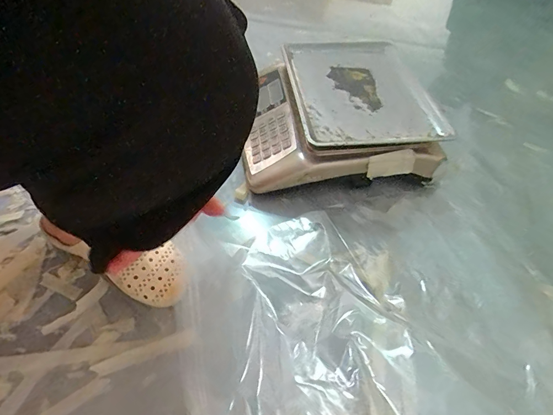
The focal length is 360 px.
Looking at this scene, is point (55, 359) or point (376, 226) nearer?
point (55, 359)

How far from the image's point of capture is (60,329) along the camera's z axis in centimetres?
46.0

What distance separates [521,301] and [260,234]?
0.384 meters

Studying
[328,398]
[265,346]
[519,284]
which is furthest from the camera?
[519,284]

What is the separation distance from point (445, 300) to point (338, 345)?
18.4cm

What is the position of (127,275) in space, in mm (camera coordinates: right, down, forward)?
(-194, 88, 466)

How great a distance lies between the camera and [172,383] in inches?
16.32

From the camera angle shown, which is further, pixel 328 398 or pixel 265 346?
pixel 265 346

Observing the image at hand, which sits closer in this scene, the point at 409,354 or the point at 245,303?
the point at 409,354

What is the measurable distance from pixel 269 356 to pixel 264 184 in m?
0.280

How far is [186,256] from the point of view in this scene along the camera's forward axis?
510mm

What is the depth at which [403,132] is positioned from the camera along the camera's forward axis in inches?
22.92

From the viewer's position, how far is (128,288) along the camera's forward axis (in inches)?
18.46

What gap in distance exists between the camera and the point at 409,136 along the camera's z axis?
1.899 feet

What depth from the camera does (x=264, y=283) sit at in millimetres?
506

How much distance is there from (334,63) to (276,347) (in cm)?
57.5

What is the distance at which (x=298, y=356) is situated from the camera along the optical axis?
0.427 metres

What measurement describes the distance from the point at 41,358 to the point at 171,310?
0.159m

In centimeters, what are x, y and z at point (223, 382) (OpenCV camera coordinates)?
(-5.9, 19.5, 40.1)

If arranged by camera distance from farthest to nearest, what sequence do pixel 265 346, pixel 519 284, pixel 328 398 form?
pixel 519 284 > pixel 265 346 > pixel 328 398

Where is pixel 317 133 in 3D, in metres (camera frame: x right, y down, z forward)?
(0.065, -0.119, 0.575)

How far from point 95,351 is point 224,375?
0.169 metres

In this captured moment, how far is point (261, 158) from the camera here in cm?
61.8
